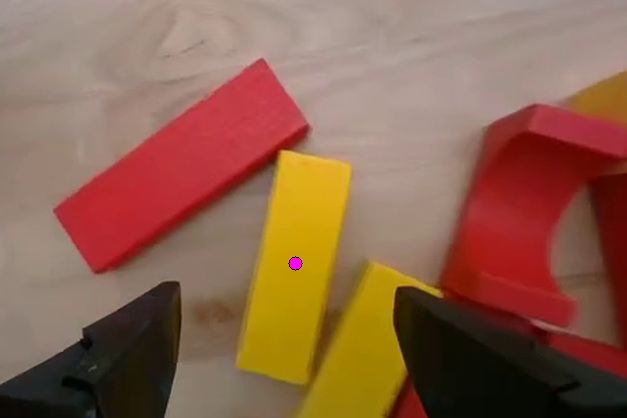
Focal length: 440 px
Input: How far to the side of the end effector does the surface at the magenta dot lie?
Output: right: 5 millimetres
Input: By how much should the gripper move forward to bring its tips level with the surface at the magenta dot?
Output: 36 millimetres
